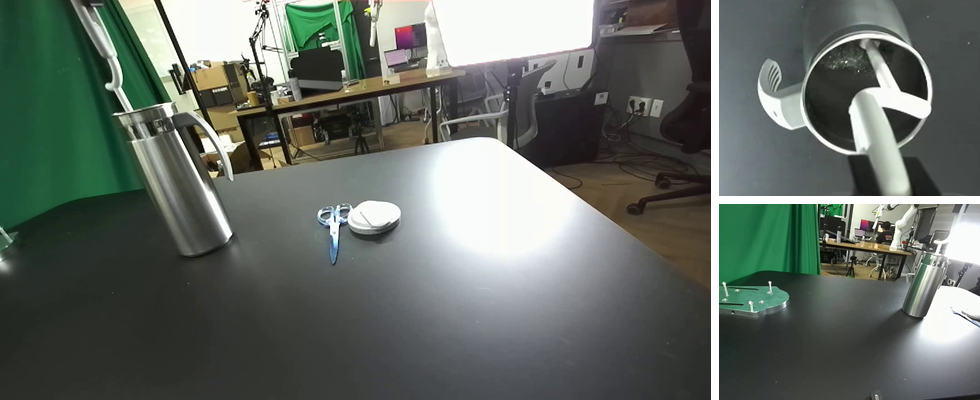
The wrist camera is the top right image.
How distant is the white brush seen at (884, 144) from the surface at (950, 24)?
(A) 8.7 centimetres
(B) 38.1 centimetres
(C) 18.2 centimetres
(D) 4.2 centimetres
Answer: (B) 38.1 centimetres
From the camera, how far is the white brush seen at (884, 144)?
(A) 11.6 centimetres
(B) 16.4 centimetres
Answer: (B) 16.4 centimetres
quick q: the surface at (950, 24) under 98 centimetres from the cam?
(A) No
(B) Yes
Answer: (B) Yes
